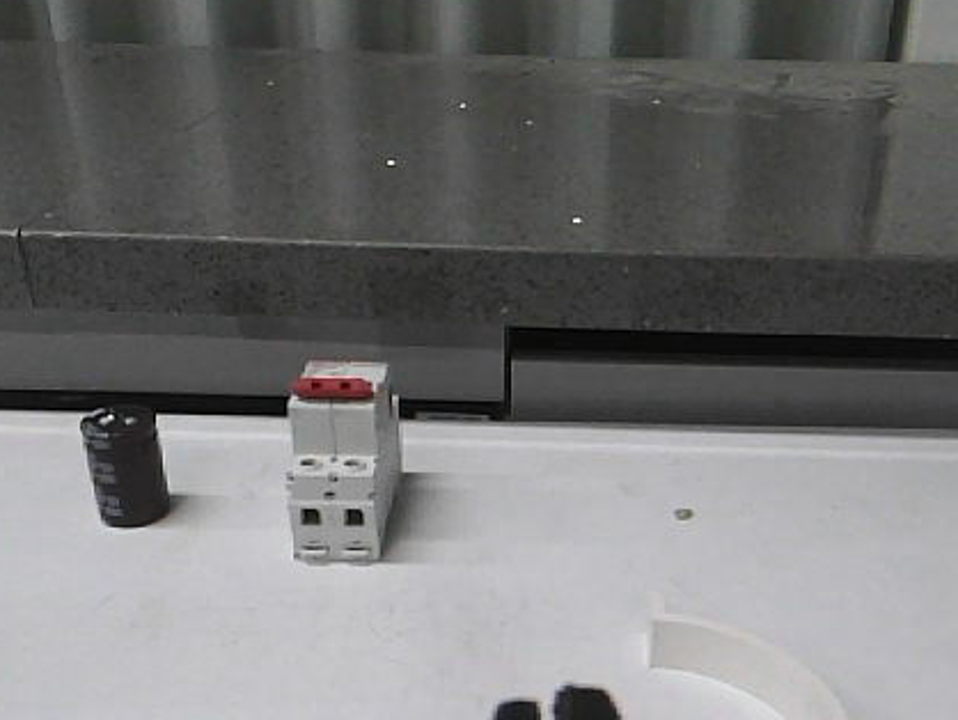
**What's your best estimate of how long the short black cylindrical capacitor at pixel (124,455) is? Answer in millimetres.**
52 millimetres

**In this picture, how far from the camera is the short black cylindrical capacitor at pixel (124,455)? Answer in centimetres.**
47.5 centimetres

